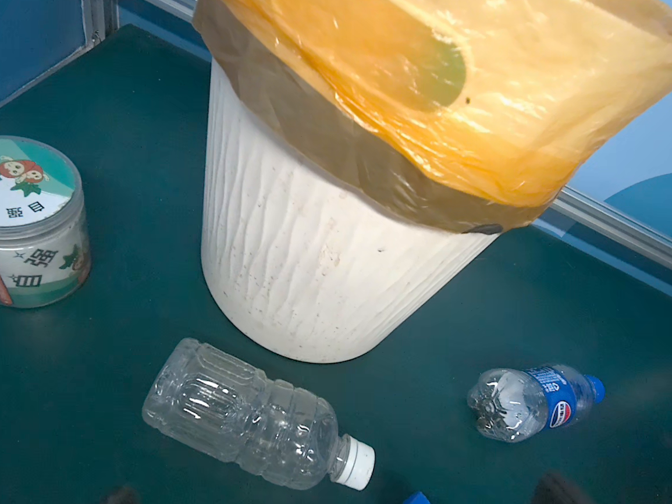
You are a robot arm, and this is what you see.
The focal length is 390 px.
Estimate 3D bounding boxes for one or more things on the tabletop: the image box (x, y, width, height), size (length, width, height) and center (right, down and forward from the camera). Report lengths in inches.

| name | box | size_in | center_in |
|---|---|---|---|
| clear plastic bottle | [143, 339, 232, 151] | [6.1, 2.0, 2.3] | [-2.0, 4.7, 10.6] |
| clear plastic bottle | [467, 364, 138, 78] | [5.1, 2.1, 2.3] | [7.3, 5.5, 14.7] |

